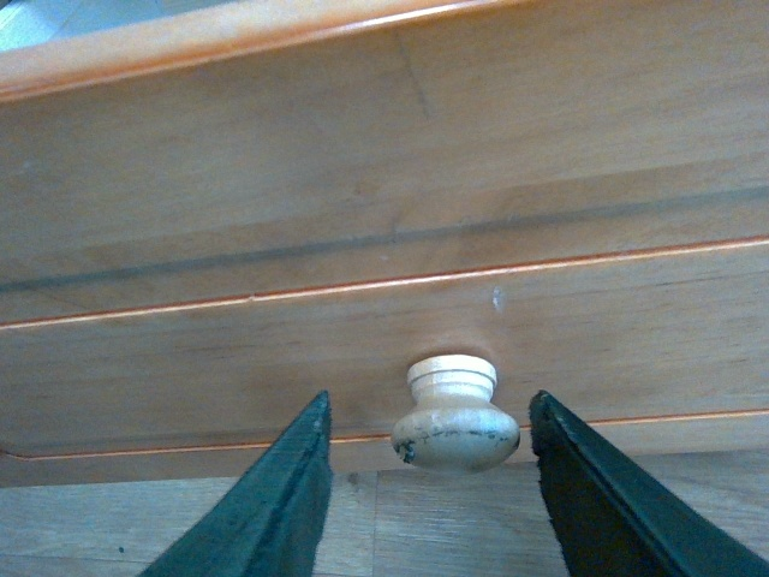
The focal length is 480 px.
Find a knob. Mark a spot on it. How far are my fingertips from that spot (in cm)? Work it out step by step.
Where the fingertips would meet: pixel (422, 402), depth ~ 10.0 cm
Knob: pixel (454, 432), depth ~ 9.1 cm
Ahead = object depth - fingertip depth = 9.1 - 10.0 = -0.9 cm
Right of the fingertips ~ 0.5 cm
Down from the fingertips ~ 0.4 cm
Straight-line distance = sqrt(ahead**2 + right**2 + down**2) = sqrt((-0.9)**2 + 0.5**2 + 0.4**2) = 1.1 cm
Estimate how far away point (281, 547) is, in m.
0.07
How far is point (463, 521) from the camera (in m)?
0.39
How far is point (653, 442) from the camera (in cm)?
14.1
